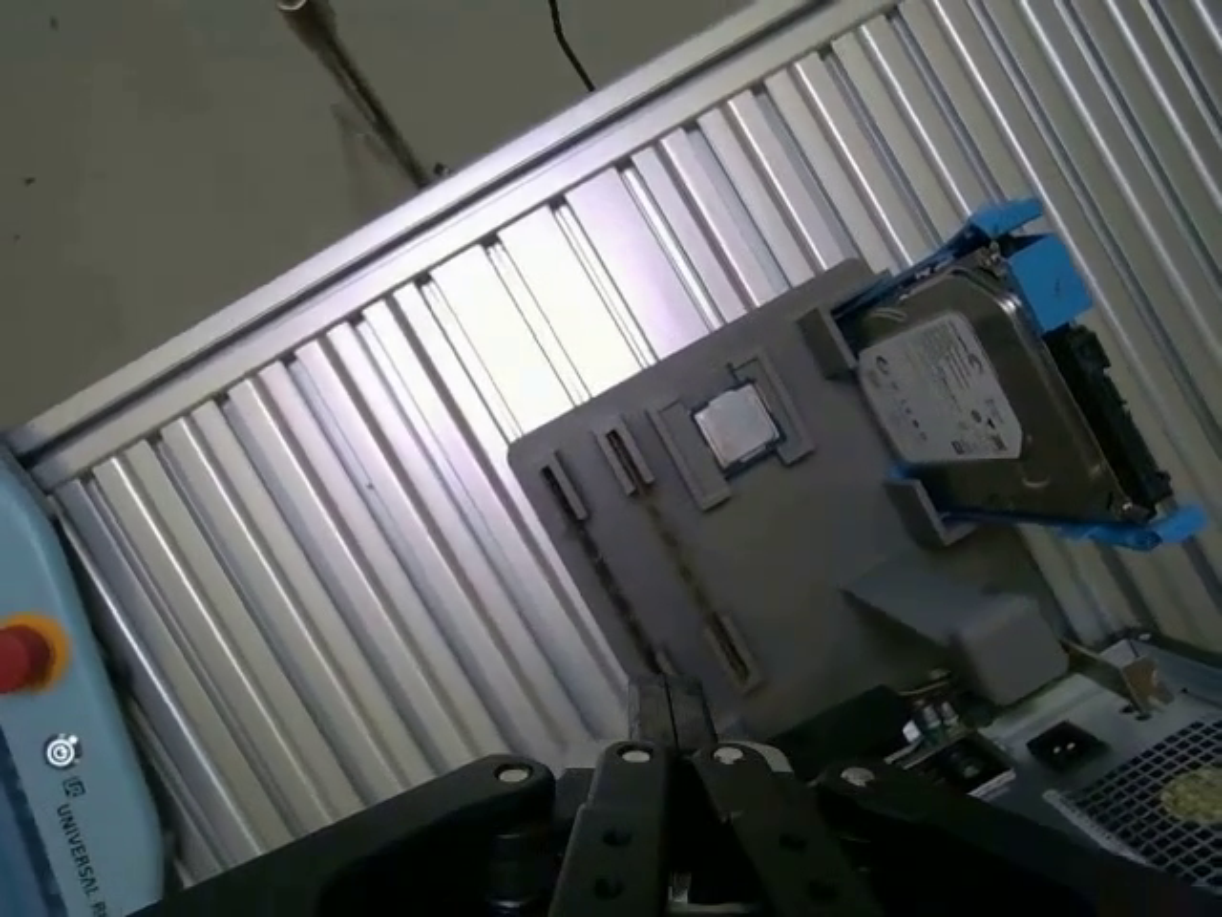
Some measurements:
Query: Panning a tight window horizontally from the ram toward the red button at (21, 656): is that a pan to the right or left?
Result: left
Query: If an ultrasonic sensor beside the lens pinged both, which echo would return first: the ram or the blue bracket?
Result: the blue bracket
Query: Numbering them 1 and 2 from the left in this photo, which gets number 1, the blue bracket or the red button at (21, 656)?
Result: the red button
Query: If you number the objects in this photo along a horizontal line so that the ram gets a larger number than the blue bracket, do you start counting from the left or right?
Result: right
